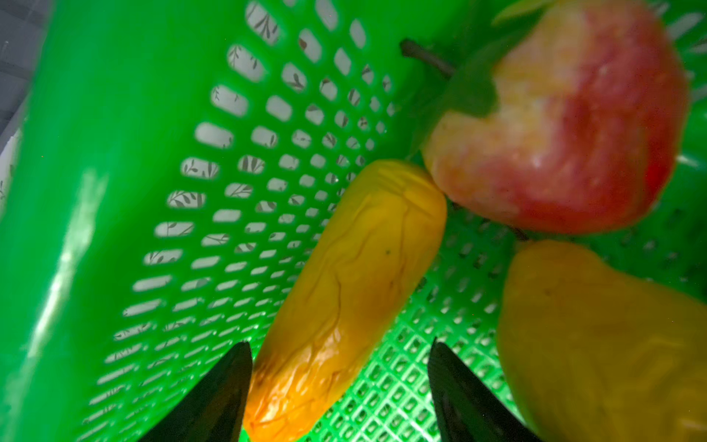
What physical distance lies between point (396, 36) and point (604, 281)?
0.08 meters

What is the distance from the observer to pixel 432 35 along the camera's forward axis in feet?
0.22

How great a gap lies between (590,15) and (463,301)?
3.65 inches

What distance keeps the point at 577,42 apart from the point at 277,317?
107 millimetres

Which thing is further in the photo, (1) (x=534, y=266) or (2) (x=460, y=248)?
(2) (x=460, y=248)

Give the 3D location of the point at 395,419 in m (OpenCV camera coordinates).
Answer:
(0.028, 0.095, 0.124)

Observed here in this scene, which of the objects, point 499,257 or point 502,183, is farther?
point 499,257

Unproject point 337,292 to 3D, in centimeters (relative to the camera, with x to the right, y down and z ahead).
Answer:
(-0.1, 2.3, 7.8)

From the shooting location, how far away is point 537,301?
0.07 meters

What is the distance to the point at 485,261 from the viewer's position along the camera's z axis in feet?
0.34

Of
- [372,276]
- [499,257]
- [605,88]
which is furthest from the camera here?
[499,257]

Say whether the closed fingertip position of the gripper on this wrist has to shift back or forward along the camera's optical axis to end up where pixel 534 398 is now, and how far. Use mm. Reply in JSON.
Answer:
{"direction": "back", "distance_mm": 30}

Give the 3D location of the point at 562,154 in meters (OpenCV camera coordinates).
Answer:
(0.048, -0.012, 0.054)

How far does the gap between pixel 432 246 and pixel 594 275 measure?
4.3 cm

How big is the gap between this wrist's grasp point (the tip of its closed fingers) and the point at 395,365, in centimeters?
4.4

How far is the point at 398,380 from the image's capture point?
12.2 centimetres

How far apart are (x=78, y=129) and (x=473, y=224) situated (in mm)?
116

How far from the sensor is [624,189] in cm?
5.7

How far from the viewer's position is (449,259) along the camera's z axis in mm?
107

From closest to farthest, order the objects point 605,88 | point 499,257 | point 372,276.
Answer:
point 605,88
point 372,276
point 499,257

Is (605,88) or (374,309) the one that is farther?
(374,309)

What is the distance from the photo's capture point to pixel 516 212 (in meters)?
0.07

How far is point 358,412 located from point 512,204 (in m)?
0.13

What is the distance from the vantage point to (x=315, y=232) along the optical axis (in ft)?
0.35

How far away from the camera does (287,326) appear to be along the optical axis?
0.08m

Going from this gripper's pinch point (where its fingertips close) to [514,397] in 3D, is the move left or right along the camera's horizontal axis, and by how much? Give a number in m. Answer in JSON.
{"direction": "right", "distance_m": 0.051}

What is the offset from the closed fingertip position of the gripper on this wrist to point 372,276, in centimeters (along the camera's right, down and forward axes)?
(1.1, -3.3, -1.8)
